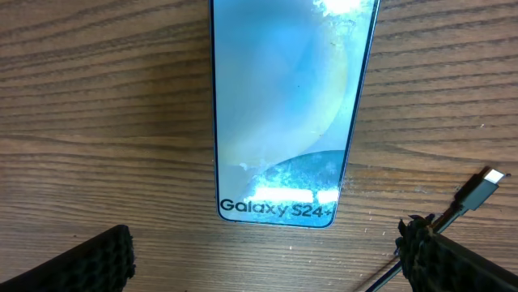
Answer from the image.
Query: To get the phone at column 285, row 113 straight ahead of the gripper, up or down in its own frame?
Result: up
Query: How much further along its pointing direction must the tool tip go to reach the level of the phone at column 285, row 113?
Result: 6 centimeters
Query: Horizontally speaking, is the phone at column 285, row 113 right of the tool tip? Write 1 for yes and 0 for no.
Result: 1
